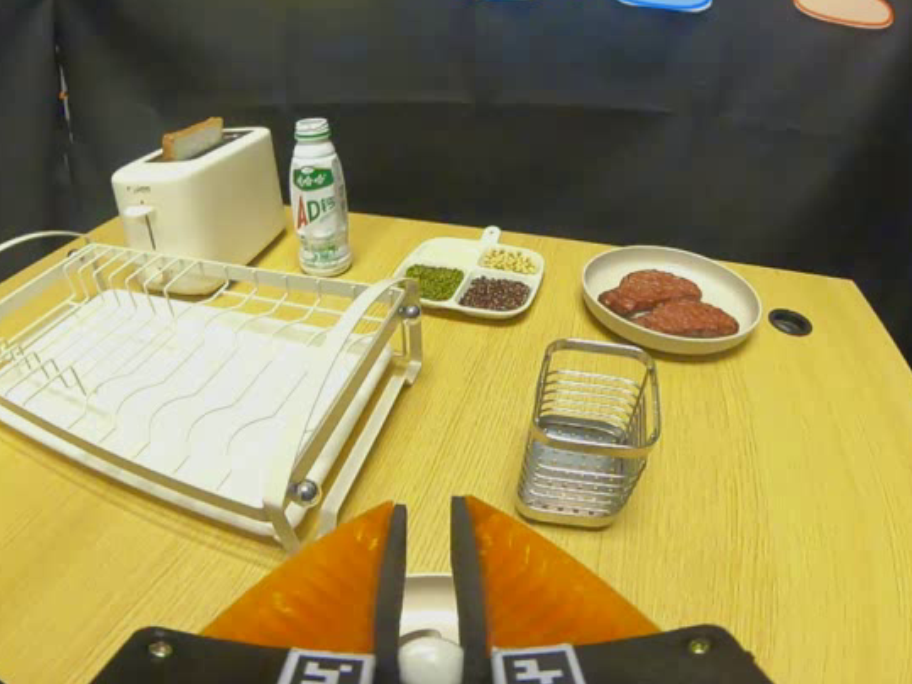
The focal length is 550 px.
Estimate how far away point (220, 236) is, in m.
0.566
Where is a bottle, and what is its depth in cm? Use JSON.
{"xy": [318, 198], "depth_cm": 56.5}
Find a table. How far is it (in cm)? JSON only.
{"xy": [811, 503], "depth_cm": 30.4}
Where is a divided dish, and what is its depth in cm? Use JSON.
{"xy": [472, 275], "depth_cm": 60.1}
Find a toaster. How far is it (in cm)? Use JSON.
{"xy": [202, 190], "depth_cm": 51.8}
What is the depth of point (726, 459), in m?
0.357
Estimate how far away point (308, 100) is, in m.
0.774
